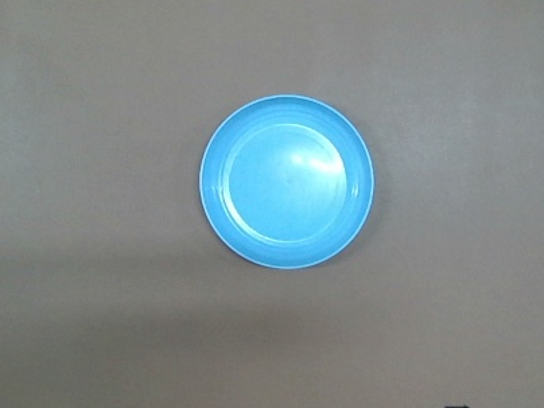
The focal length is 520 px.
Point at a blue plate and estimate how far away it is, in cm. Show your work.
Pixel: (286, 168)
Endpoints: (199, 182), (373, 182)
Size in pixels = 373 - 199 = 174 px
Physical size: about 19.8 cm
Distance from the camera = focal length * physical size / size in pixels = 520 * 19.8 / 174 = 59.2 cm
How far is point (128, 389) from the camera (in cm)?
63.2
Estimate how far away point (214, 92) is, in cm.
61.0
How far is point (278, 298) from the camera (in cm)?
62.5
